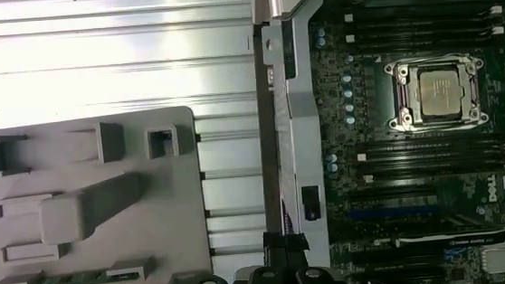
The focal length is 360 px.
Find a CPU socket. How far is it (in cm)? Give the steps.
Pixel: (437, 87)
Edges: (395, 96), (477, 90)
Apparent span = √((477 − 395)² + (96 − 90)²) = 82 px
True span ≈ 8.5 cm
Depth = focal length × true span ÷ apparent span = 360 × 8.5 ÷ 82 = 37.3 cm
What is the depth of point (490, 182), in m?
0.360
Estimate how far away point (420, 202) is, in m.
0.357
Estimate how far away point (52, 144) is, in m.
0.362
